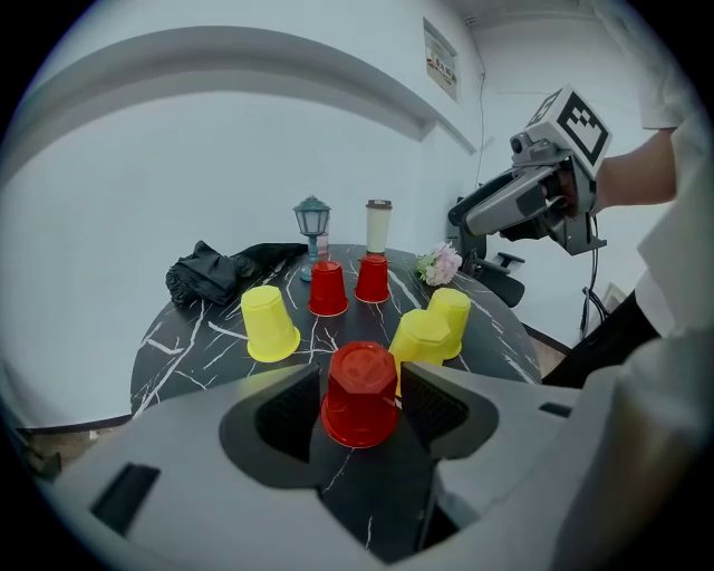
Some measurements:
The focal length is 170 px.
What's the straight distance from the red cup at column 360, row 394 over to the small blue lantern at column 312, row 223 (millimetres)? Return JSON. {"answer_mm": 327}
What's the straight distance from the pale tumbler at column 378, row 225 over to the point at column 406, row 334 (millimetres)? Return JSON. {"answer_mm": 465}
What's the straight distance from the point at column 356, row 203 over to the point at column 256, row 370 (millimetres)? Return JSON. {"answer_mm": 797}
What's the straight distance from the point at column 268, row 300 over to the point at column 229, row 160 (millimetres)? Return JSON. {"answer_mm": 583}
What's the straight distance from the point at column 298, row 387 over to the point at column 366, row 363 (millimetres)? Return JSON. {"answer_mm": 52}
